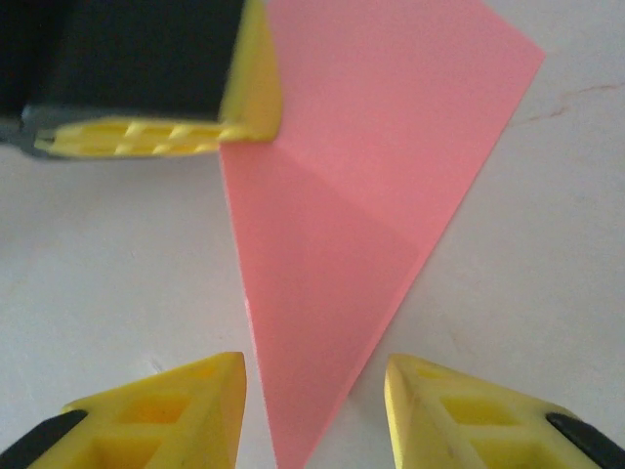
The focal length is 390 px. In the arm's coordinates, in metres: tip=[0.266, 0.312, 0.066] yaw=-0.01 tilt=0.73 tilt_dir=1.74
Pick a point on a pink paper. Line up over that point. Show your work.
Pink paper: at (404, 90)
Where the gripper would land: (337, 358)
Offset right in the picture: about 0.030 m
Offset up in the picture: about 0.110 m
Picture right, in the arm's axes = (cos(yaw), sin(yaw)) = (cos(-0.01), sin(-0.01)) = (1.000, -0.010)
Picture up, in the arm's axes = (-sin(yaw), cos(yaw)) = (0.010, 1.000)
Move = offset right * picture right + offset up * picture up = 0.030 * (1.000, -0.010) + 0.110 * (0.010, 1.000) = (0.031, 0.110) m
Goal = tip + move = (0.266, 0.312) + (0.031, 0.110) = (0.297, 0.422) m
Length of the move = sqrt(0.031^2 + 0.110^2) = 0.114 m
Lined up to begin with (within 0.02 m)? 0.114 >= 0.02, so no
